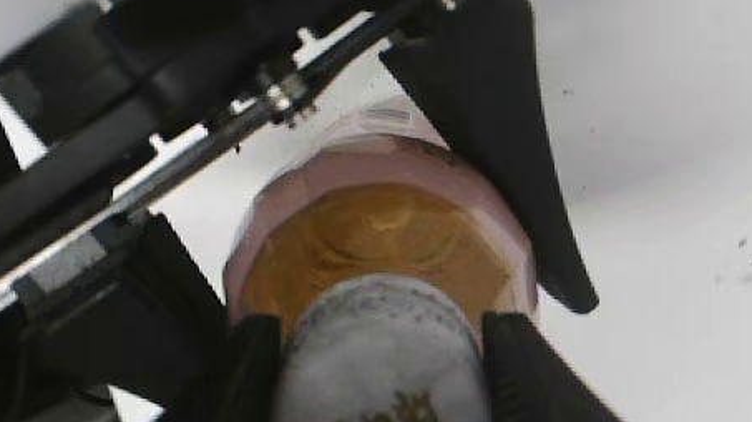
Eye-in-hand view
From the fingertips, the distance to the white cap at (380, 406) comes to 2 centimetres.
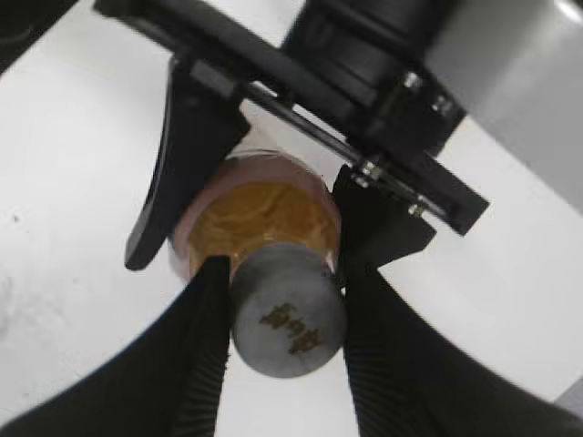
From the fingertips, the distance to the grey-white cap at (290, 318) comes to 2 centimetres.
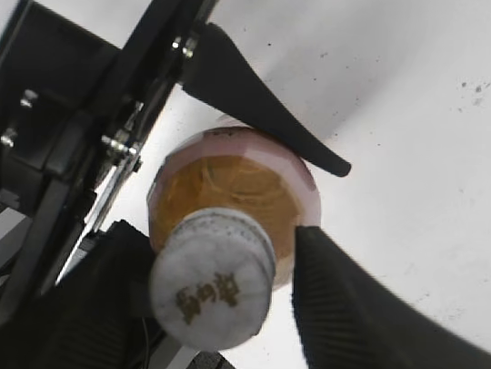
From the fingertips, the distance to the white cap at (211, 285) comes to 2 centimetres.
